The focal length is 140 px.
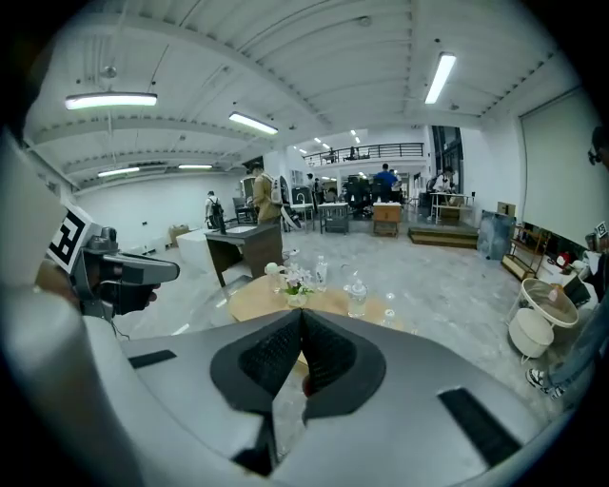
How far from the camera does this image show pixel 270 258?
145.7 cm

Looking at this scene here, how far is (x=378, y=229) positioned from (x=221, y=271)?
315.0 centimetres

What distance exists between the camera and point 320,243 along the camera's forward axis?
2.994m

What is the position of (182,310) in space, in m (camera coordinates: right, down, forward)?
(-1.419, 0.822, 1.277)

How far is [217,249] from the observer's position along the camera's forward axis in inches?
64.81

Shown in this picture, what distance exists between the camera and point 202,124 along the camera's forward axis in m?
2.079

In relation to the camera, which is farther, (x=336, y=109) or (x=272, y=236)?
(x=336, y=109)

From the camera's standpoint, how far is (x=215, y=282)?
1.842 m

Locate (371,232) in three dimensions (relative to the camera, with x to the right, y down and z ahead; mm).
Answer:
(1664, -185, 3362)

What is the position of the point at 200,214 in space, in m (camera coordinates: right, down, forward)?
(-3.932, -0.968, 4.723)

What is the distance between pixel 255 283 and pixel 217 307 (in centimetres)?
81.6

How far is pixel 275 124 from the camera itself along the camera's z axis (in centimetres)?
274.4

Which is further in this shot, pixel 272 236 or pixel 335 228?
pixel 335 228

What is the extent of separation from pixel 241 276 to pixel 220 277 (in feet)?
1.093

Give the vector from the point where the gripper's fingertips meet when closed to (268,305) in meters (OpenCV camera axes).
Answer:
(-0.196, 0.324, 0.664)

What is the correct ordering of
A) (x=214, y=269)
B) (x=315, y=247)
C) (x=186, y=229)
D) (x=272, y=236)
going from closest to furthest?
(x=272, y=236) → (x=214, y=269) → (x=315, y=247) → (x=186, y=229)

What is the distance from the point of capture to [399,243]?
2.568 metres

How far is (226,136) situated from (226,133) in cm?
7.1

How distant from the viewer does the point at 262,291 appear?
35.87 inches

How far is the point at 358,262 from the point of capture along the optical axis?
2053 millimetres

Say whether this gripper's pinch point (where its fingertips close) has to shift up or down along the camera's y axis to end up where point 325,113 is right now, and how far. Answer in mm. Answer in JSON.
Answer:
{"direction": "up", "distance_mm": 2717}

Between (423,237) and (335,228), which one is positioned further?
(335,228)

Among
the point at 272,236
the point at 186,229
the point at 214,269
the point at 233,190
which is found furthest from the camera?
the point at 233,190

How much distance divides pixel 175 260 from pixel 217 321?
2.921 meters

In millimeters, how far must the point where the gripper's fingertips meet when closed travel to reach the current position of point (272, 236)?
1382

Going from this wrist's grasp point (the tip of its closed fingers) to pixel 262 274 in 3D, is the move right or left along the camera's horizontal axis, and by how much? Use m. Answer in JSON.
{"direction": "left", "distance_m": 0.404}

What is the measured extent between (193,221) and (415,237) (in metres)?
6.744
